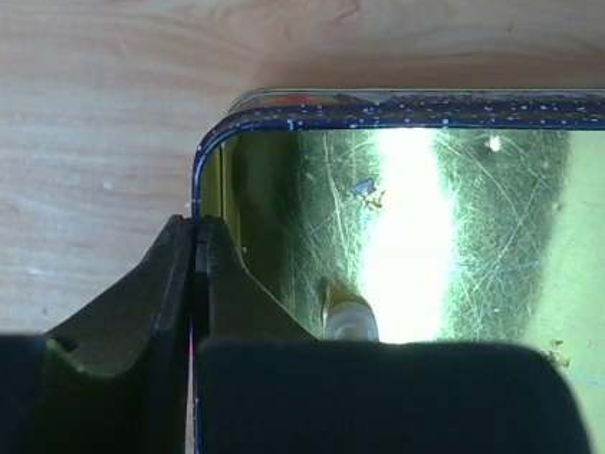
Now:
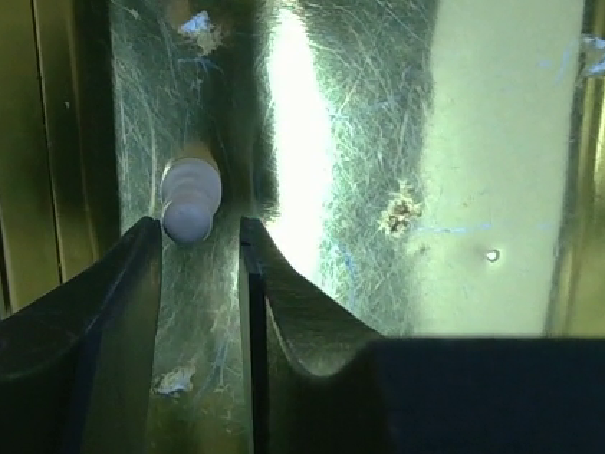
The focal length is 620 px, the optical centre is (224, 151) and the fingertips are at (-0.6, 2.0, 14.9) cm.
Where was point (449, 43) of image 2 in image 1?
[599, 212]
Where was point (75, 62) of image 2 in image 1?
[259, 216]
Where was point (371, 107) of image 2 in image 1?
[522, 265]
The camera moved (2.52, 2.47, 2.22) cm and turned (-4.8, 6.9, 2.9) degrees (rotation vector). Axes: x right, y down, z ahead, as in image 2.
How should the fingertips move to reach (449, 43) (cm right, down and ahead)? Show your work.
Match in image 1: (599, 212)
Lens distortion: small
With the camera's turn undone = (599, 212) rotated by (4.8, -6.9, -2.9) degrees = (504, 142)
Parallax in y = 142 - 43 = 99 px
Pixels from centre = 142 - 151 = -9 px
Depth = (focal length * move down - pixels from centre * move ahead) / parallax = (620 * 2.47 - (-9) * 2.22) / 99 = (1531.4 - (-19.98)) / 99 = 1551.38 / 99 = 15.7 cm
Right of the camera = (x - centre x) * depth / focal length = (449 - 224) * 15.7 / 620 = 5.7 cm
Down from the camera = (y - centre y) * depth / focal length = (43 - 151) * 15.7 / 620 = -2.7 cm
Offset = (right, down, depth) - fingertips = (5.7, -2.7, 15.7) - (-0.6, 2.0, 14.9) = (6.3, -4.7, 0.8) cm
Between the fingers? no
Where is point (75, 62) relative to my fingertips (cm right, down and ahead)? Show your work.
Match in image 1: (259, 216)
Lens distortion: small
With the camera's turn undone = (259, 216) rotated by (4.8, -6.9, -2.9) degrees = (186, 164)
Parallax in x = 186 - 75 = 111 px
Pixels from centre = 186 - 224 = -38 px
Depth = (focal length * move right - pixels from centre * move ahead) / parallax = (620 * 2.52 - (-38) * 2.22) / 111 = (1562.4 - (-84.36)) / 111 = 1646.76 / 111 = 14.8 cm
Right of the camera = (x - centre x) * depth / focal length = (75 - 224) * 14.8 / 620 = -3.6 cm
Down from the camera = (y - centre y) * depth / focal length = (62 - 151) * 14.8 / 620 = -2.1 cm
Offset = (right, down, depth) - fingertips = (-3.6, -2.1, 14.8) - (-0.6, 2.0, 14.9) = (-3.0, -4.1, -0.1) cm
Between the fingers? no
